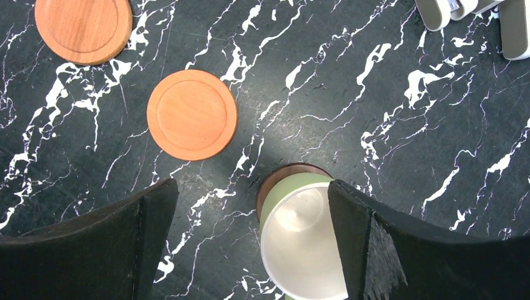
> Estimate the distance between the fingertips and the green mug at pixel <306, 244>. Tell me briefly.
It's 13.7 cm.
